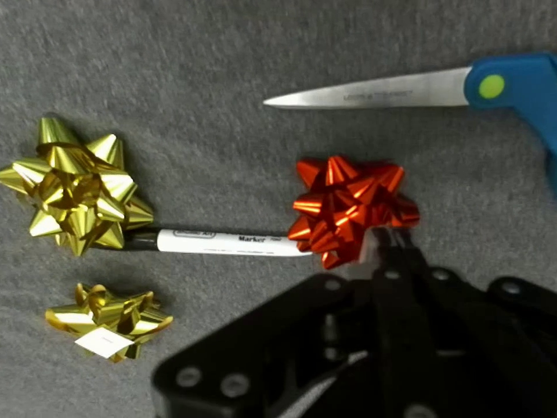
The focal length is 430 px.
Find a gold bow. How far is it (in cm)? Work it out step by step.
Pixel: (76, 183)
Opposite edges: (38, 128), (112, 247)
Size in pixels = √((112 - 38)² + (247 - 128)²) = 140 px
Physical size ≈ 6.7 cm
Depth = focal length · physical size / size in pixels = 430 · 6.7 / 140 = 20.6 cm
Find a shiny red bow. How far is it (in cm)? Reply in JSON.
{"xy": [353, 202], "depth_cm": 17.9}
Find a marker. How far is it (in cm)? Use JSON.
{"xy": [146, 240], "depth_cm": 23.7}
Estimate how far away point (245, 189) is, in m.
0.223
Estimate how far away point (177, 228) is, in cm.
24.3
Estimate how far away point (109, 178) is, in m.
0.207
